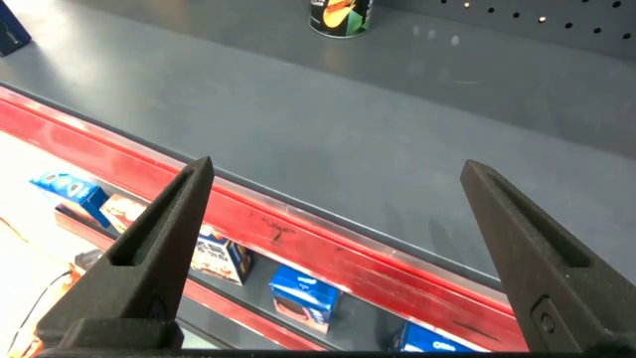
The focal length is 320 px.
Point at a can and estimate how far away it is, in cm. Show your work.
Pixel: (339, 20)
Opposite edges: (310, 18), (369, 18)
Apparent size = 369 - 310 = 59 px
Physical size ≈ 6.1 cm
Distance from the camera = focal length × physical size / apparent size = 320 × 6.1 / 59 = 33.1 cm
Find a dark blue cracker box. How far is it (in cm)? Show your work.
Pixel: (305, 297)
Opposite edges: (271, 283), (332, 311)
Apparent size = √((332 - 271)² + (311 - 283)²) = 67 px
Physical size ≈ 8.9 cm
Distance from the camera = focal length × physical size / apparent size = 320 × 8.9 / 67 = 42.5 cm
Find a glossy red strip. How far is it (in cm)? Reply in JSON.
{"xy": [372, 272], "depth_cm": 21.5}
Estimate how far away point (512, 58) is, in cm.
32.1
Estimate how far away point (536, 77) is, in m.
0.31
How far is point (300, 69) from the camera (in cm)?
30.3
